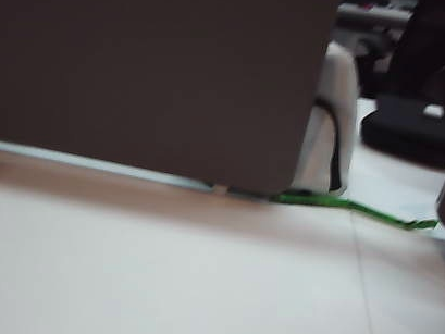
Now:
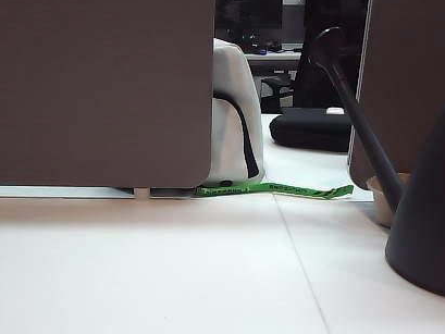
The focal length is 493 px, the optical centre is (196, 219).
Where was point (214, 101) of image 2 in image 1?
[313, 110]
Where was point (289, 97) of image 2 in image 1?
[386, 59]
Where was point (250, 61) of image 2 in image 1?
[352, 14]
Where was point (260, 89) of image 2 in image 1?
[356, 47]
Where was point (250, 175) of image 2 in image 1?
[332, 188]
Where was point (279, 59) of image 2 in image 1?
[383, 16]
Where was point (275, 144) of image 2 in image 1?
[363, 142]
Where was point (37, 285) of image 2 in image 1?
[112, 286]
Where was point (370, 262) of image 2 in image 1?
[438, 323]
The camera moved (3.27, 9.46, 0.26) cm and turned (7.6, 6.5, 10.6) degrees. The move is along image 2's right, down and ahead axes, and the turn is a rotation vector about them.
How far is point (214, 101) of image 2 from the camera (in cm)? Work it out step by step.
Same point in image 1: (313, 110)
Lens distortion: small
With the camera's turn undone = (313, 110) rotated by (-7.6, -6.5, -10.6) degrees = (238, 164)
Parallax in y = 164 - 101 = 63 px
Pixels from centre = 164 - 219 = -55 px
Depth = (focal length · move down - pixels from centre · move ahead) / parallax = (493 · 9.46 - (-55) · 0.26) / 63 = (4663.78 - (-14.3)) / 63 = 4678.08 / 63 = 74.3 cm
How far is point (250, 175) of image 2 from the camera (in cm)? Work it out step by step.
Same point in image 1: (332, 188)
Lens distortion: small
With the camera's turn undone = (332, 188) rotated by (-7.6, -6.5, -10.6) degrees = (272, 234)
Parallax in y = 234 - 175 = 59 px
Pixels from centre = 234 - 219 = 15 px
Depth = (focal length · move down - pixels from centre · move ahead) / parallax = (493 · 9.46 - 15 · 0.26) / 59 = (4663.78 - 3.9) / 59 = 4659.88 / 59 = 79.0 cm
